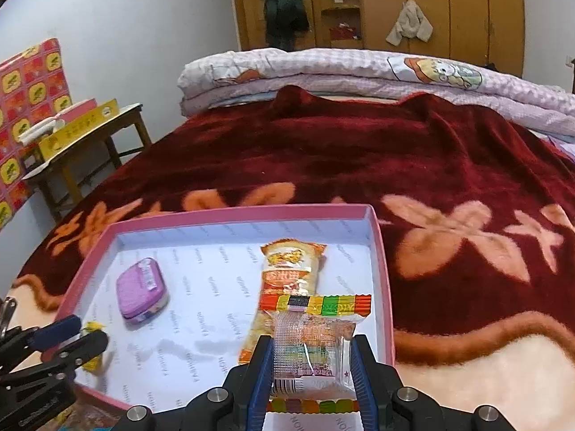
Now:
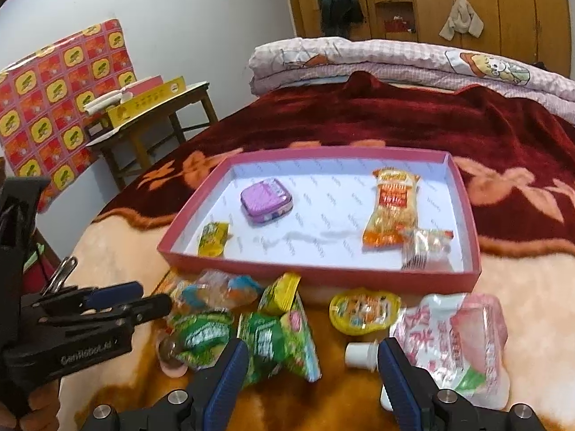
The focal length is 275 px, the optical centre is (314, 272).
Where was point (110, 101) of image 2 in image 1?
[44, 130]
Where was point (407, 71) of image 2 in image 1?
[345, 81]
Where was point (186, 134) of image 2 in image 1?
[122, 159]
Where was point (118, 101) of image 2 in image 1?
[51, 130]
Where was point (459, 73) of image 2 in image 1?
[403, 80]
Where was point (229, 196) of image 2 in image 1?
[113, 277]
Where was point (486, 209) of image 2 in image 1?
[424, 282]
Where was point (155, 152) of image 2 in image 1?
[91, 180]
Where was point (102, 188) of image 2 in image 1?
[40, 224]
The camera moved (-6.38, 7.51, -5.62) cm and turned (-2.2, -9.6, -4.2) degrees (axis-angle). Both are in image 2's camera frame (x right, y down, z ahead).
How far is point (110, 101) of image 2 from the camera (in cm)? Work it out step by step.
Match in image 1: (44, 130)
Lens distortion: too large to triangulate
Depth ≈ 87.4 cm
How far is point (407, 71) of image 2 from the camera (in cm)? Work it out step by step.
Match in image 1: (345, 81)
Lens distortion: too large to triangulate
Depth ≈ 73.8 cm
